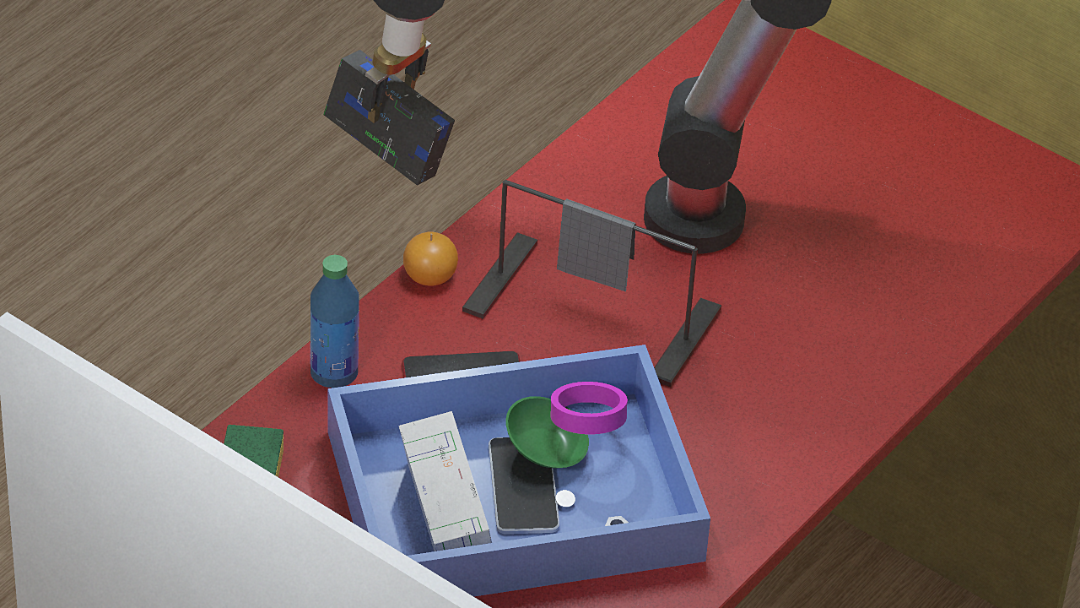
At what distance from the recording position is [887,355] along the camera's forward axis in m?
4.629

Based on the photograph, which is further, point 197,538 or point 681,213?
point 681,213

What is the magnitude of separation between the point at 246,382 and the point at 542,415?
1.396 metres

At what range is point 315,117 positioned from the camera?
627.4cm

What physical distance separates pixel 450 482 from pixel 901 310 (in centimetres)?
70.9

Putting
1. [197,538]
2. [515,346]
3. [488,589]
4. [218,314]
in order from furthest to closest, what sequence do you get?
[218,314], [515,346], [488,589], [197,538]

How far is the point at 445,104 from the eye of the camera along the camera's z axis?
6315 mm

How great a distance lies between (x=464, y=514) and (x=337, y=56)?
2.233 meters

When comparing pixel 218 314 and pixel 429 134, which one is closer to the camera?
pixel 429 134

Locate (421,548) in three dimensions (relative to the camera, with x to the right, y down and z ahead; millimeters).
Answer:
(-141, 291, 4348)

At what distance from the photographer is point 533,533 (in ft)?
14.343

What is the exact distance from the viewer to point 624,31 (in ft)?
21.266

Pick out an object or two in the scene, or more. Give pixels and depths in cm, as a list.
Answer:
- box (444, 483): 432.5 cm

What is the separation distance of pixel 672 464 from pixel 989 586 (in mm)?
1240

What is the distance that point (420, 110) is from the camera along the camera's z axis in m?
4.712

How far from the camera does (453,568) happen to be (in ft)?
13.967

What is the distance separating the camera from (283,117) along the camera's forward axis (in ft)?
20.572

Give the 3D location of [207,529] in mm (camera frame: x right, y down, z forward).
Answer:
(-361, 245, 3966)
